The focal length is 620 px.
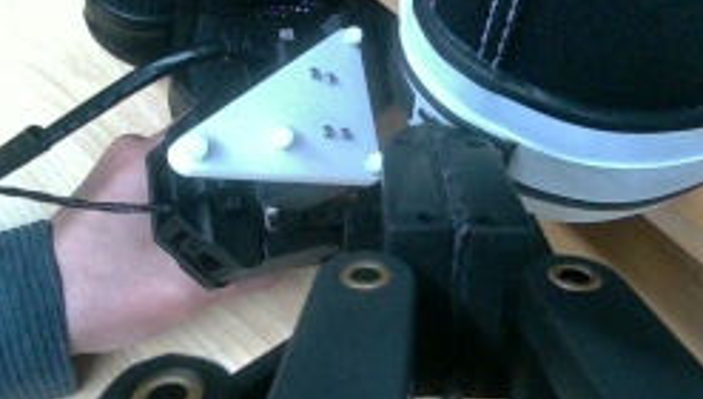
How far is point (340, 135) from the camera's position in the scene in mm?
195

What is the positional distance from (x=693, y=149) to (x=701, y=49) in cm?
2.2

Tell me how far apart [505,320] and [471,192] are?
0.058 feet

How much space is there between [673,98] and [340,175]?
10.8cm

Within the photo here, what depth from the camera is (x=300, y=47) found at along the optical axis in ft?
0.752

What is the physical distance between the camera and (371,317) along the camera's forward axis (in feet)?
0.222

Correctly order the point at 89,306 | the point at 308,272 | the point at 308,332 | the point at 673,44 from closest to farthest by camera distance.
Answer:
the point at 308,332 → the point at 673,44 → the point at 89,306 → the point at 308,272

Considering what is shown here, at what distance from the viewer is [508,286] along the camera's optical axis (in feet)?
0.264

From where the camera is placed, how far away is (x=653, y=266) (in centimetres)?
30.5

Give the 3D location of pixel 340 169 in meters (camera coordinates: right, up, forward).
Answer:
(-0.003, 0.009, 0.190)

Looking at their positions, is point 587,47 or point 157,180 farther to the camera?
point 157,180

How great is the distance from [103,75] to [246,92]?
0.230 meters

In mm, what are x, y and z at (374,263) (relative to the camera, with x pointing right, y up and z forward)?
(3, -8, 76)

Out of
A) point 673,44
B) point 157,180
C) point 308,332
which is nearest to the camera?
point 308,332

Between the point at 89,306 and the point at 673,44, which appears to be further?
the point at 89,306

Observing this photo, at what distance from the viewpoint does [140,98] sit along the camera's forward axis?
363 millimetres

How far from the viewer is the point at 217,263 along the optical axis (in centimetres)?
22.9

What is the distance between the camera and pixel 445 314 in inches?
3.28

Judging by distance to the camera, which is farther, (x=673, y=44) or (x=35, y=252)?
(x=35, y=252)

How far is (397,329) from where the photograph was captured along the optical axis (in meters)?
0.066

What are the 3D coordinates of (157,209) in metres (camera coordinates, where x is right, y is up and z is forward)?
(-0.066, -0.003, 0.214)

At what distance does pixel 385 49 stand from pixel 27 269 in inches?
6.33

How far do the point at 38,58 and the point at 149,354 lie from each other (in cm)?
20.2
